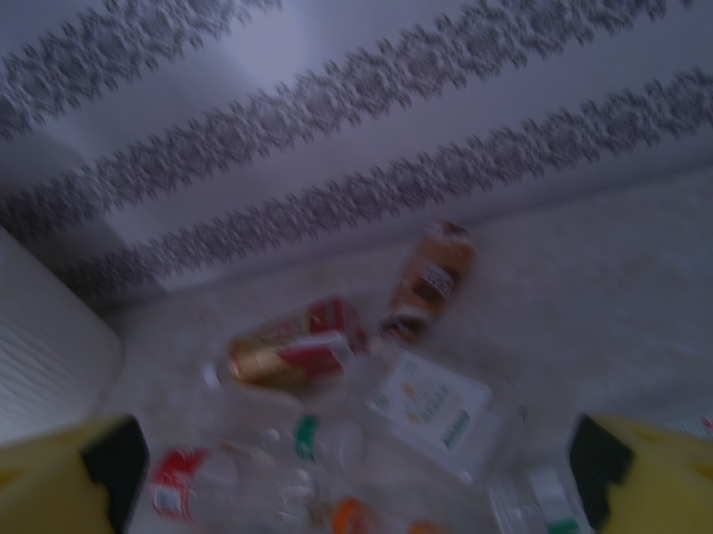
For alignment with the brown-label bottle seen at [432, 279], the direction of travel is right.
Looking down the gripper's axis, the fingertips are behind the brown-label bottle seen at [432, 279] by 33 centimeters.
